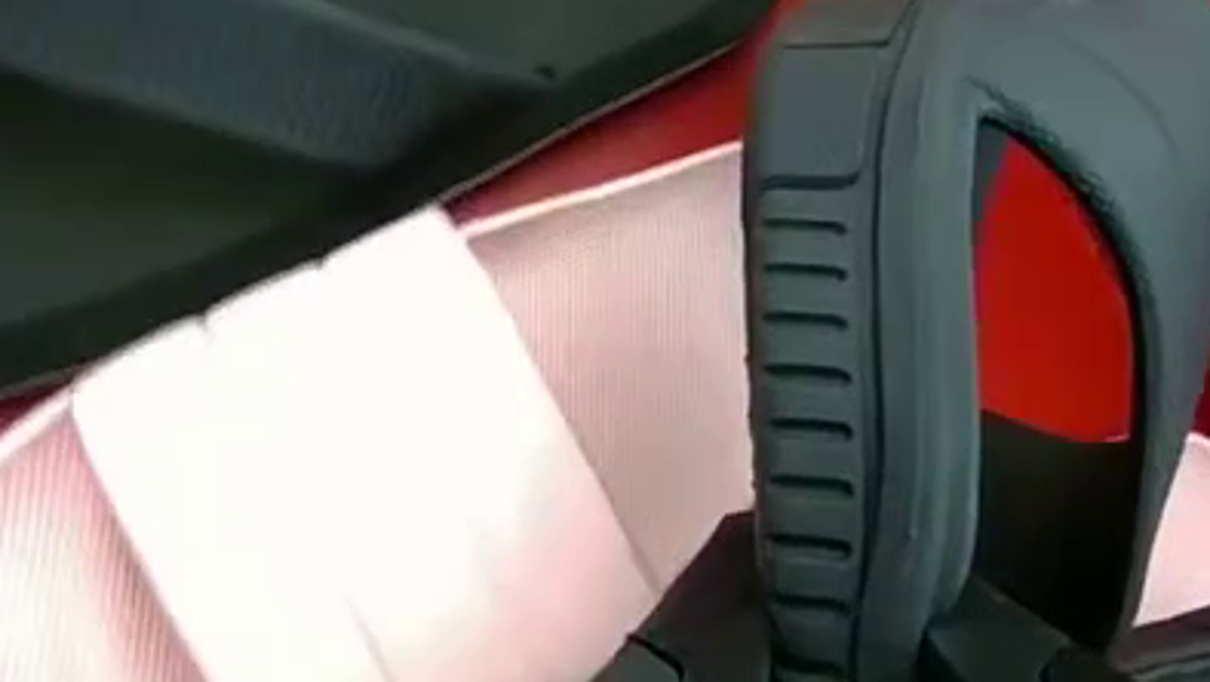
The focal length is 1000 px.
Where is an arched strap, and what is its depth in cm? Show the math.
Position in the image: (360, 502)
Endpoints: (175, 619), (565, 424)
Size in pixels = sqrt((565 - 175)**2 + (619 - 424)**2) = 436 px
True size ~ 7.2 cm
Depth = focal length * true size / size in pixels = 1000 * 7.2 / 436 = 16.5 cm
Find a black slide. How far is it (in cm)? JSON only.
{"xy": [115, 69], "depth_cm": 17.3}
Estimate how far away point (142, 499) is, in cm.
15.8
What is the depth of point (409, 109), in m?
0.209
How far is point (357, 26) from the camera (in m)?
0.192
